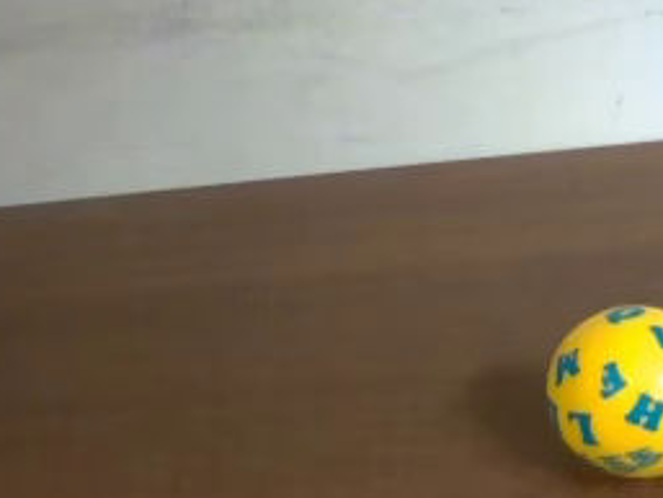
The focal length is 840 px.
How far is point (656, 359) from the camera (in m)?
0.315
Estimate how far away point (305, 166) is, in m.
0.647
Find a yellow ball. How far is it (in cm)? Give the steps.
Position in the image: (633, 383)
Endpoints: (637, 305), (637, 476)
Size in pixels = 476 − 305 = 171 px
Real size ≈ 6.6 cm
Depth = focal length × real size / size in pixels = 840 × 6.6 / 171 = 32.4 cm
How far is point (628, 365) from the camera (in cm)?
31.6
